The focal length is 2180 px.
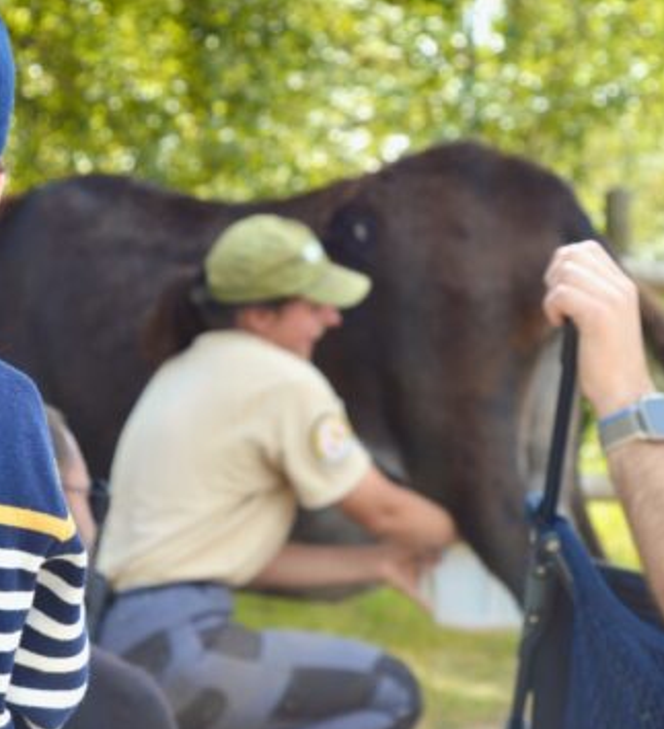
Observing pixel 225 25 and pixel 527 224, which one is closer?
pixel 527 224

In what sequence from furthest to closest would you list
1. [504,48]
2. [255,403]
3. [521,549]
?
[504,48] > [521,549] > [255,403]

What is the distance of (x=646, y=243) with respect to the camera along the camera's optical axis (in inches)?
689

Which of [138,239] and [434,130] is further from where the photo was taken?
[434,130]

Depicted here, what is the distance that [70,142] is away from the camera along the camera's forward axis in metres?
9.03

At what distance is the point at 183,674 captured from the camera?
182 inches

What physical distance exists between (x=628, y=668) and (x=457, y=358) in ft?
12.7

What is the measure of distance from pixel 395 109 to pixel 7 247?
280 inches

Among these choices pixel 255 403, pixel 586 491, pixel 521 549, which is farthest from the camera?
pixel 586 491

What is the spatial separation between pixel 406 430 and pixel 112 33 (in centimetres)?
357

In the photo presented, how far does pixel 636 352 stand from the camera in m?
2.30

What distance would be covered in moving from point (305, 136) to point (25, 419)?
10.1m

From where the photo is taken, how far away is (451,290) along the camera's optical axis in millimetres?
6413

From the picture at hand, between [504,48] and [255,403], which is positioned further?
[504,48]

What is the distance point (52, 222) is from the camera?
7.07 metres

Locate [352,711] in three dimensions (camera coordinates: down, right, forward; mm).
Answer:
(769, 45, 4809)

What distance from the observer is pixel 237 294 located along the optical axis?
15.9 feet

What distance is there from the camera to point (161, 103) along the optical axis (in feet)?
29.5

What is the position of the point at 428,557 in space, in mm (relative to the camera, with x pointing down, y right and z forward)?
(489, 244, 5493)

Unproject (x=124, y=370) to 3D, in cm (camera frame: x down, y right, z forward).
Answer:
(2, -64, 672)

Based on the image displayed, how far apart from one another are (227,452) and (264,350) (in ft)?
0.78

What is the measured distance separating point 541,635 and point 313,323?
2.18m

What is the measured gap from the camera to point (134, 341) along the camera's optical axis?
22.0ft
